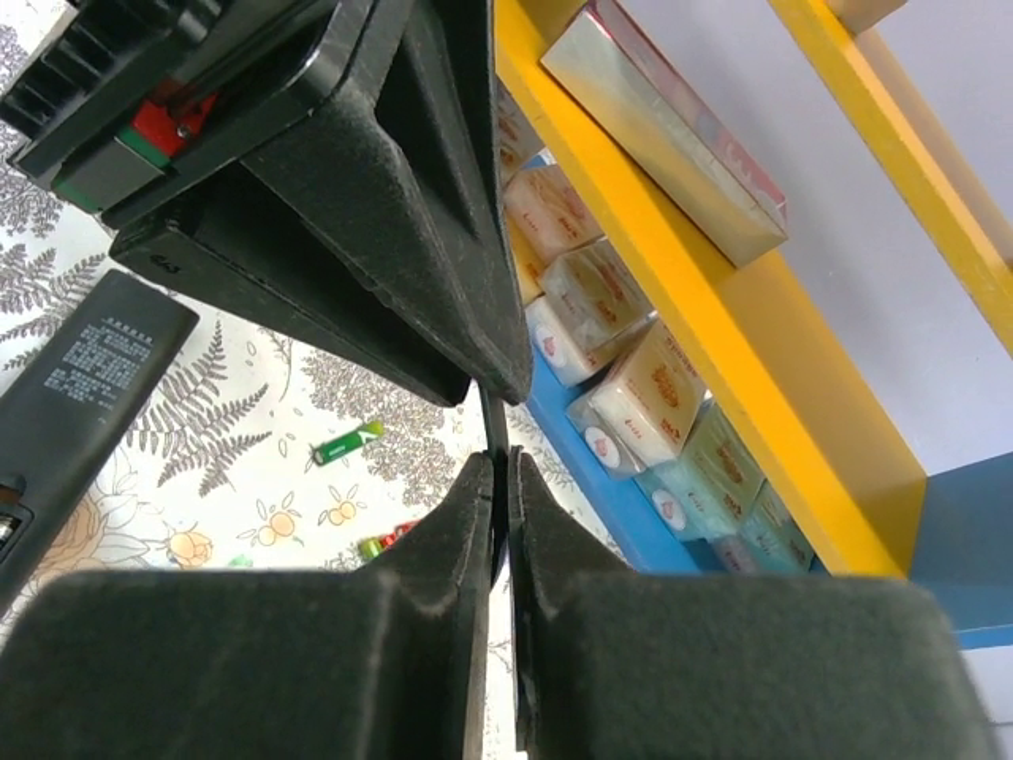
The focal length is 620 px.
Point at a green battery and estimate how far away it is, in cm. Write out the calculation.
Location: (371, 431)
Edges: (313, 460), (381, 427)
Size in pixels = √((381 − 313)² + (460 − 427)²) = 76 px
Physical size ≈ 4.4 cm
Depth = focal length × physical size ÷ size in pixels = 620 × 4.4 ÷ 76 = 35.9 cm
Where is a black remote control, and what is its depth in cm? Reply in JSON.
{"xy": [72, 404], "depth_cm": 26.3}
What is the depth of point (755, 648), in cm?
3.2
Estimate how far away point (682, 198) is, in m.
0.409
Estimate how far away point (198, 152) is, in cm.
8.6
